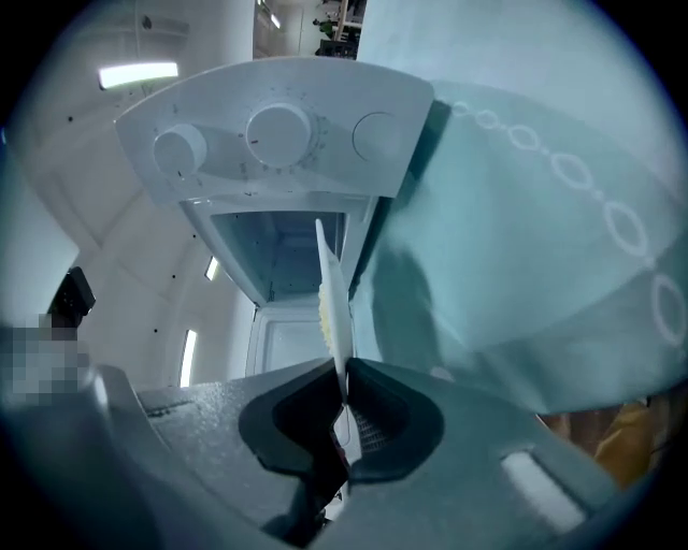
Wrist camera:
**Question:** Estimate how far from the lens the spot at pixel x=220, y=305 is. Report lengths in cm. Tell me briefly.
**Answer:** The spot at pixel x=220, y=305 sits 314.5 cm from the camera.

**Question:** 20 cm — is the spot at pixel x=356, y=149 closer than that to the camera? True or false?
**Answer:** True

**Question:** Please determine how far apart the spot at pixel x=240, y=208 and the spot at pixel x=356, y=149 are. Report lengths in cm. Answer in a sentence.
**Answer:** Measured in 3D, the distance from the spot at pixel x=240, y=208 to the spot at pixel x=356, y=149 is 13.8 cm.

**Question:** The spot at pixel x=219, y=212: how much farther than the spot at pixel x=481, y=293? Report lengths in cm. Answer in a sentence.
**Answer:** Subtracting the depth of the spot at pixel x=481, y=293 from that of the spot at pixel x=219, y=212 gives 7.9 cm.

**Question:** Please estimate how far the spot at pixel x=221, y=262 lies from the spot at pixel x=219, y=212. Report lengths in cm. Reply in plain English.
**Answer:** Straight-line distance, the spot at pixel x=221, y=262 to the spot at pixel x=219, y=212: 11.2 cm.

